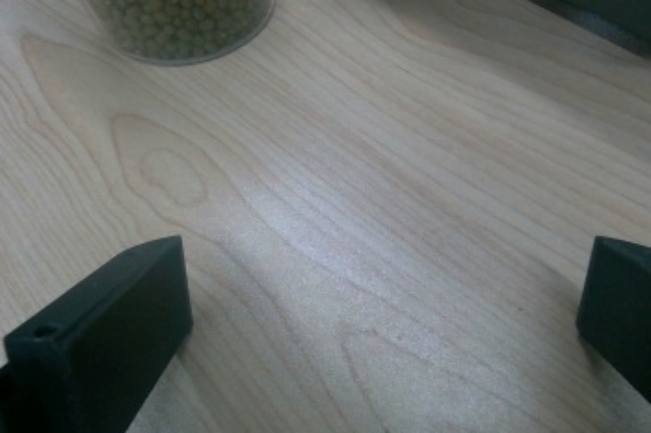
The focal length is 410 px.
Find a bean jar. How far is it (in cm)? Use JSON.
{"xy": [183, 25], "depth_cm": 10.7}
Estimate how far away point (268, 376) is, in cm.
7.7
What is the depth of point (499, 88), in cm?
11.2
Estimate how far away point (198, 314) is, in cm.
8.3
